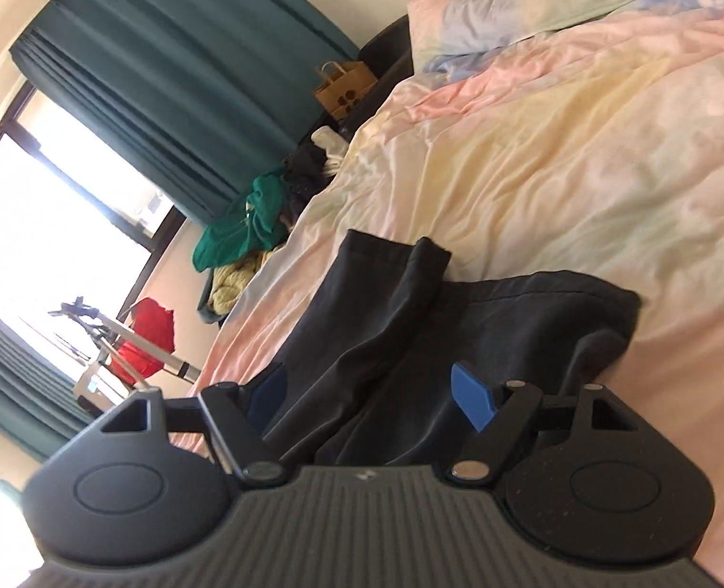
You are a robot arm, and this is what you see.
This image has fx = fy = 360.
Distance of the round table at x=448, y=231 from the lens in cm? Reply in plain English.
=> There isn't a round table in this view.
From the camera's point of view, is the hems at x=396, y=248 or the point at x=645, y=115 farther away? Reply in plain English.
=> I'd go with the hems at x=396, y=248.
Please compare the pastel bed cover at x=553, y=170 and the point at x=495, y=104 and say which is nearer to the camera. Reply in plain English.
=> The pastel bed cover at x=553, y=170 sits closer.
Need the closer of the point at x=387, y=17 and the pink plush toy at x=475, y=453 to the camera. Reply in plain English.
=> This image doesn't seem to have a pink plush toy in it.
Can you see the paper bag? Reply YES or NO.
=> YES
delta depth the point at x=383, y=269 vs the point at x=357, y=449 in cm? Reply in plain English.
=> Depth difference is 11.6 centimetres.
